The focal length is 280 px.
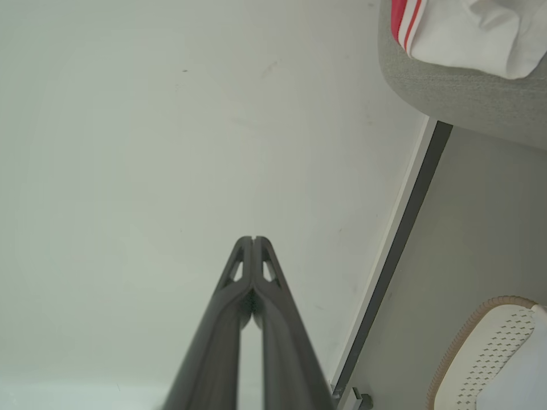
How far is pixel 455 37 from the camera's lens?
0.198m

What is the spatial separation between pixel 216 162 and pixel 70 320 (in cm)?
66.4

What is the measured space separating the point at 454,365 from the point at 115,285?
0.793m

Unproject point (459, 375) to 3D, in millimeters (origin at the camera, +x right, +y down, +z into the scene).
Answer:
(305, 278, 438)

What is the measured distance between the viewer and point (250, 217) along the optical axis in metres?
0.698

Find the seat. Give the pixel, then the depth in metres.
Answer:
(519, 102), 0.196 metres

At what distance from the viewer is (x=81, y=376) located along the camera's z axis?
86.2 cm

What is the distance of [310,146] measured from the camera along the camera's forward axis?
642 millimetres

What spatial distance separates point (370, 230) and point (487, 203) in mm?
266

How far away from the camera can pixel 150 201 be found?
64.9 cm

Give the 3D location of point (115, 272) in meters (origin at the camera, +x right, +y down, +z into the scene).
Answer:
(-0.428, 0.182, 0.717)

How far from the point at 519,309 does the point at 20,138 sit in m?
0.934

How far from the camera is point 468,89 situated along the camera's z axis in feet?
0.771

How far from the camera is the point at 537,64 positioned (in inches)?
6.59

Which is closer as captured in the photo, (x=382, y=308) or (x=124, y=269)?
(x=124, y=269)

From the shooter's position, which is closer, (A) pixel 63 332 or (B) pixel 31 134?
(B) pixel 31 134

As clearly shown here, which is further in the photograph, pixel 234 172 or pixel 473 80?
pixel 234 172

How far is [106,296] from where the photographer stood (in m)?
0.745
